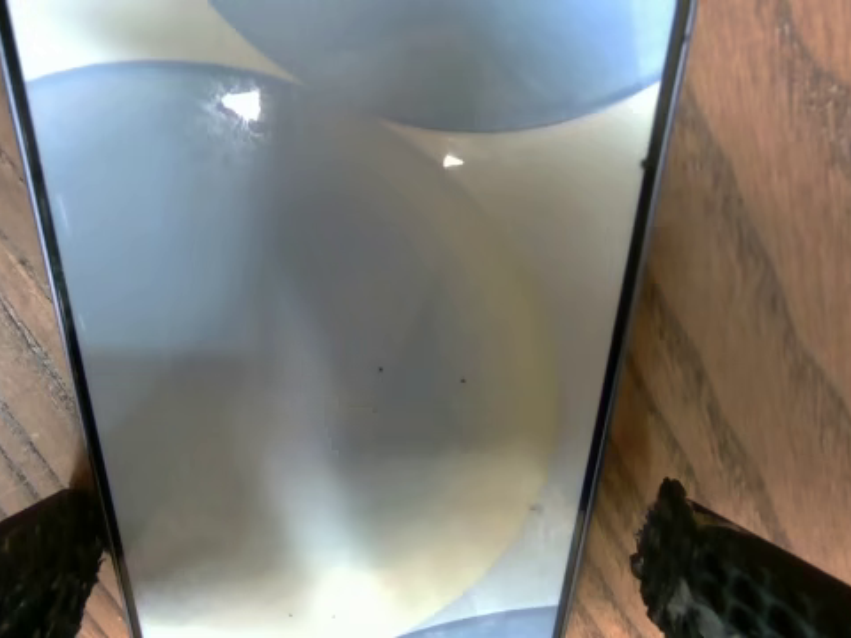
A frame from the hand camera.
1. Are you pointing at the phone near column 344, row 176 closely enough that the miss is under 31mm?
nope
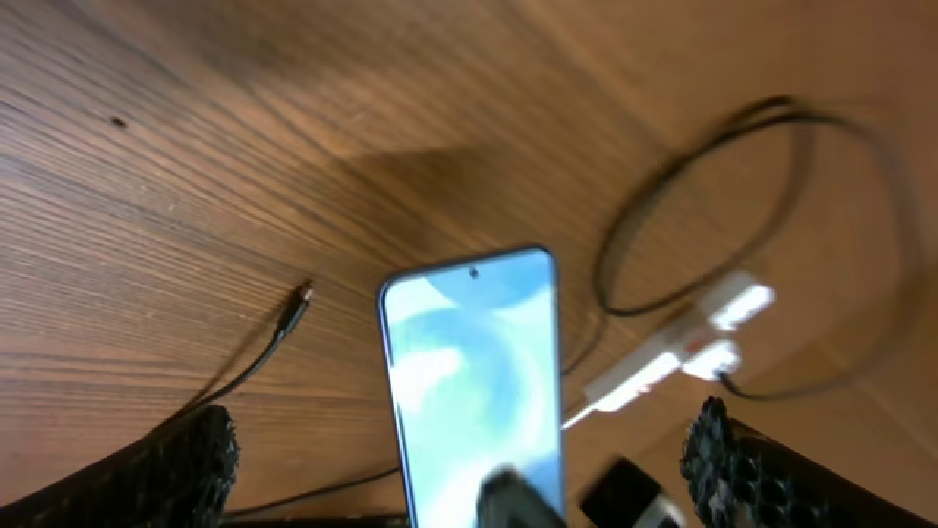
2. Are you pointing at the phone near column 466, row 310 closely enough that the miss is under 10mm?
nope
